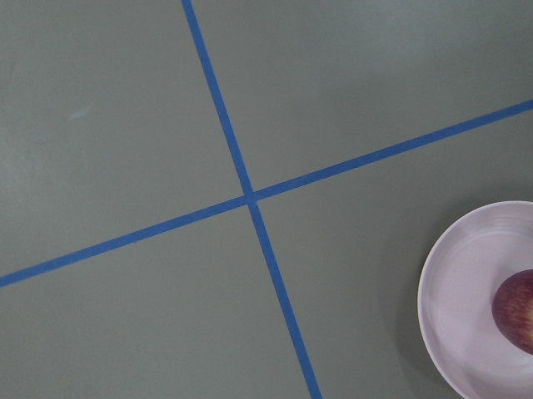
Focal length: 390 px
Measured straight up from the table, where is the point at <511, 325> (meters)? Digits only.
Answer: 0.038
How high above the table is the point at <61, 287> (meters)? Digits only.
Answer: 0.000
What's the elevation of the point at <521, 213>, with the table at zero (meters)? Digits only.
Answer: 0.021
